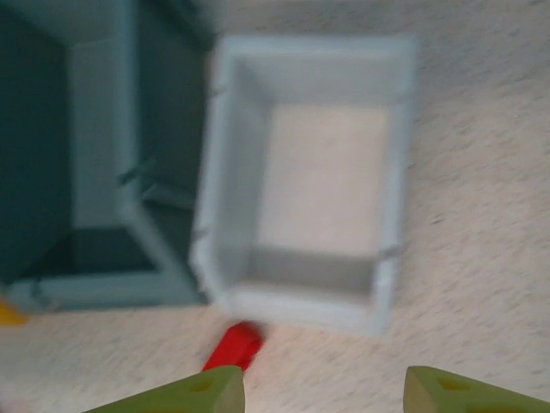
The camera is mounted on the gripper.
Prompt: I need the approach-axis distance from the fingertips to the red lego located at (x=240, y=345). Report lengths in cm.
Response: 14.7

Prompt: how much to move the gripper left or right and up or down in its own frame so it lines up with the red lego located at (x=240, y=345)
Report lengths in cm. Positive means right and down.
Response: [-5.7, 11.7]

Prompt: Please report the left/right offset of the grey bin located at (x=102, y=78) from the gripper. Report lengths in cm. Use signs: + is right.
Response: -19.4

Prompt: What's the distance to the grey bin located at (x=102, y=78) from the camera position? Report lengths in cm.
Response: 33.9

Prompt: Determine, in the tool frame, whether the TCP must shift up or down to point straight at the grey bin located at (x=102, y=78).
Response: up

